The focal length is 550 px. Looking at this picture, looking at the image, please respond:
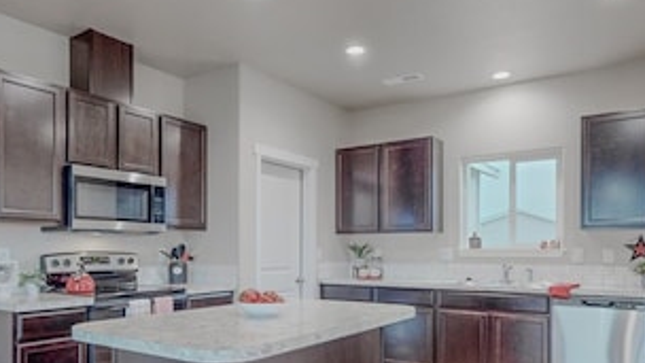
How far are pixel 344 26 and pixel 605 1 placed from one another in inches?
66.5

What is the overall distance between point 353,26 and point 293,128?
1568 millimetres

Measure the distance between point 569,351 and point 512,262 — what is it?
3.88ft

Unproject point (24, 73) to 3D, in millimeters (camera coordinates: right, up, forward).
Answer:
(-2098, 742, 3871)

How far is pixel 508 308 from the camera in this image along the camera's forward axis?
4.59 m

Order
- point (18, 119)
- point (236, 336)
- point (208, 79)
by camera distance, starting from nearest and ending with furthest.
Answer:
point (236, 336) < point (18, 119) < point (208, 79)

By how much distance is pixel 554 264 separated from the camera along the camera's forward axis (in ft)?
16.8

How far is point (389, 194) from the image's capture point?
5.77m

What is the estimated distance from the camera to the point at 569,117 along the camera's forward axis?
518cm

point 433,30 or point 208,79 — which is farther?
point 208,79

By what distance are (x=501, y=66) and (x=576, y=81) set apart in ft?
2.44

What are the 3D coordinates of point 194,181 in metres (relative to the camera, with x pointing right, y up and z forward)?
(-1.12, -0.02, 4.73)

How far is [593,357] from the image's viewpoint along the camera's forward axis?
4.19 meters

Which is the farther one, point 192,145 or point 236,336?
point 192,145

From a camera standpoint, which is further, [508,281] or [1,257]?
[508,281]

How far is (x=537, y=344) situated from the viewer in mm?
4413

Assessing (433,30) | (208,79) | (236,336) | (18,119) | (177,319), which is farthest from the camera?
(208,79)

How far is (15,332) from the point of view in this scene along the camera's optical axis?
117 inches

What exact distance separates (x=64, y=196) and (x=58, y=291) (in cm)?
66

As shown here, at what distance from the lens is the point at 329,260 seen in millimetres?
5956

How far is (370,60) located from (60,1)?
2410 millimetres

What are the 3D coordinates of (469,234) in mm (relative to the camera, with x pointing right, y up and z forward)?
(1487, -567, 5653)

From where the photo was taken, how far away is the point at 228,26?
408 cm
